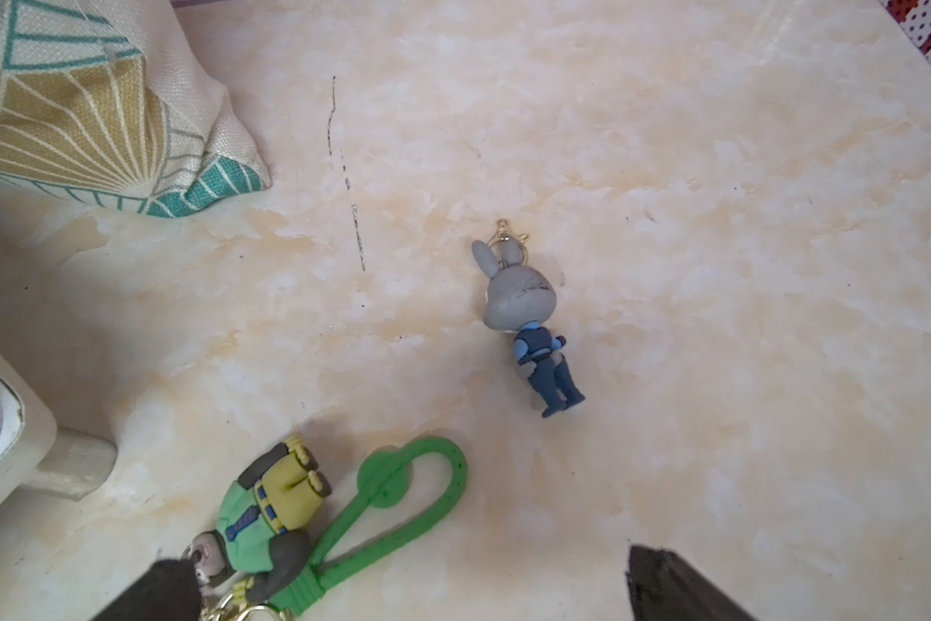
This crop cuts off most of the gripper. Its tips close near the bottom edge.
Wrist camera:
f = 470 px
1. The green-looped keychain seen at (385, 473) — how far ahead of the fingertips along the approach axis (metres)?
0.095m
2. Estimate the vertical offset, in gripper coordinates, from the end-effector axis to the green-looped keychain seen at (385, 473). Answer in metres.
down: 0.059m
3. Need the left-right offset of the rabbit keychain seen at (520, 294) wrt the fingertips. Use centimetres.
right: 4.7cm
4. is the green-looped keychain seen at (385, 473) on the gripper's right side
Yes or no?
no
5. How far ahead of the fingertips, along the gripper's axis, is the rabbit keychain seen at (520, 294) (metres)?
0.132m
